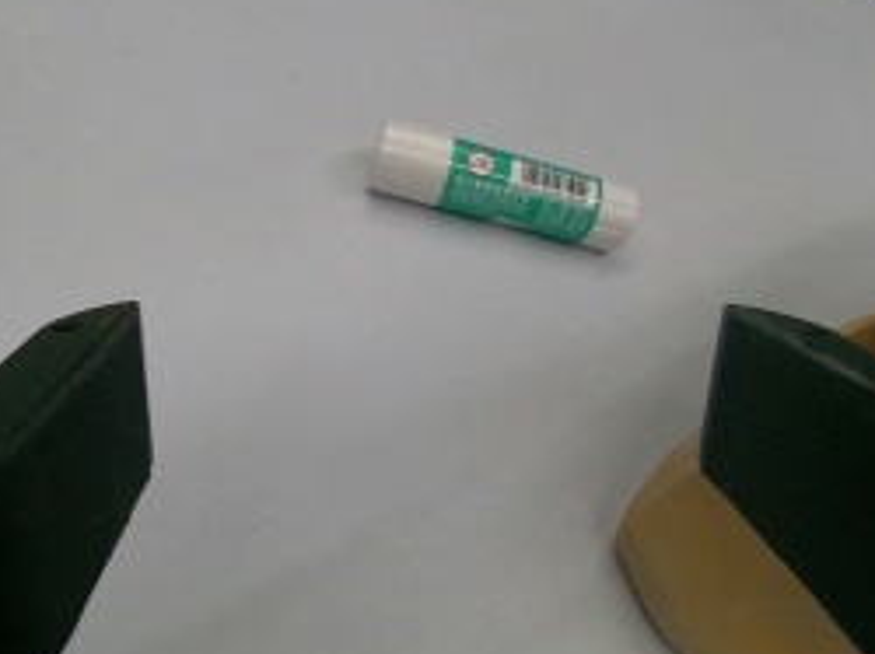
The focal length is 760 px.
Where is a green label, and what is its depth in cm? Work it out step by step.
Location: (509, 190)
Edge pixels: (450, 173), (595, 214)
Span in the image = sqrt((595 - 450)**2 + (214 - 173)**2) = 151 px
Actual span ~ 5.4 cm
Distance = focal length * actual span / span in the image = 760 * 5.4 / 151 = 27.2 cm
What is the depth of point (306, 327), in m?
0.24
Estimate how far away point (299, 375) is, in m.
0.23
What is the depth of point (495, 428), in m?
0.23
